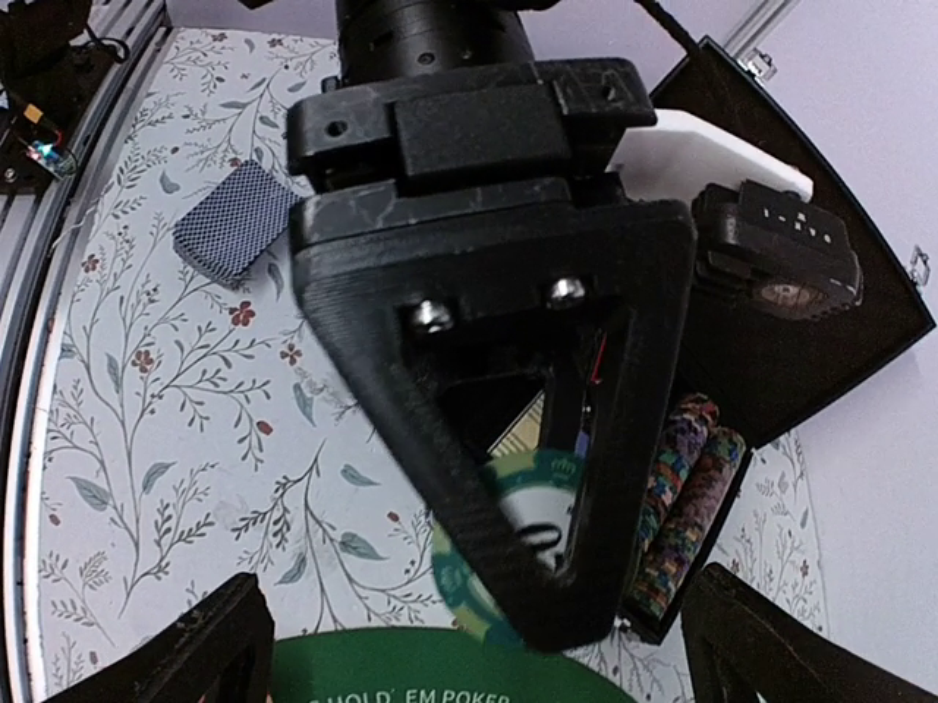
what's the forward distance to the black case at (773, 372) from the fingertips along the approach axis
Answer in cm. 27 cm
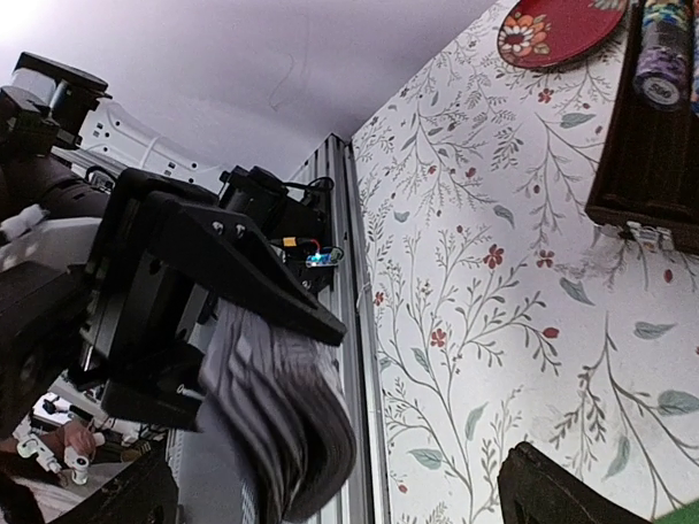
what's the forward distance to the round red dish at (544, 33) from the fingertips along the approach axis
Answer in cm. 32 cm
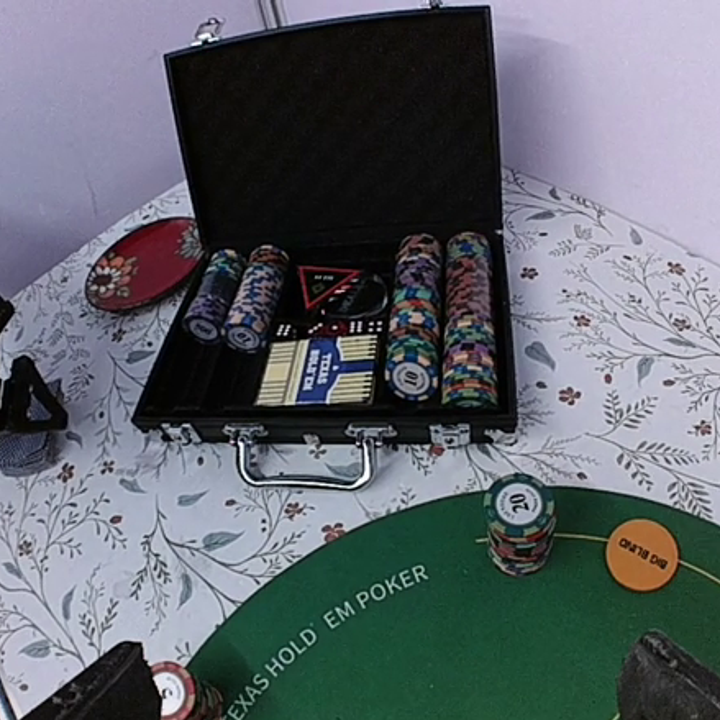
what's the forward distance to the orange button at (643, 556) from the fingertips along the approach axis
Answer in cm. 18 cm
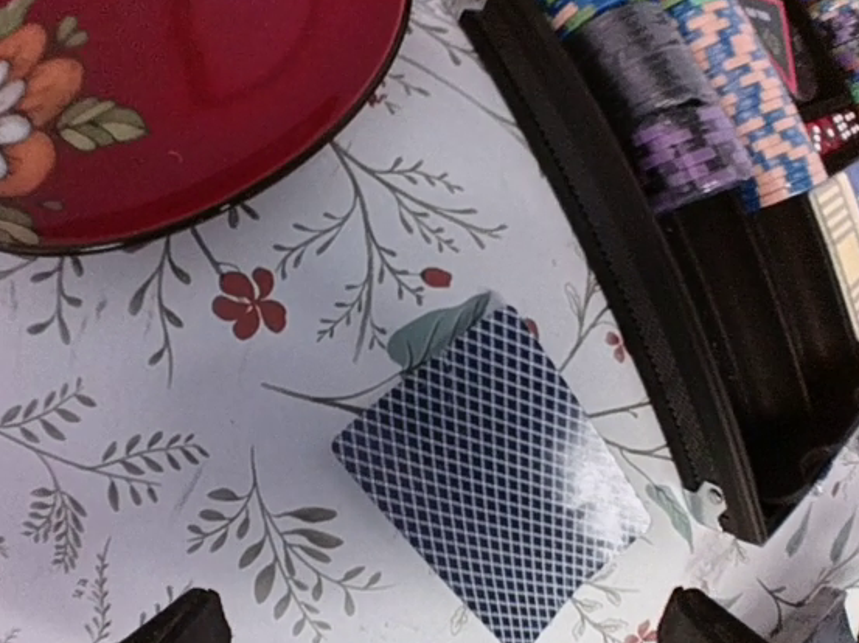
what's the forward distance to the round dark-red dish at (121, 115) from the fingertips along the approach axis
Answer in cm. 6 cm
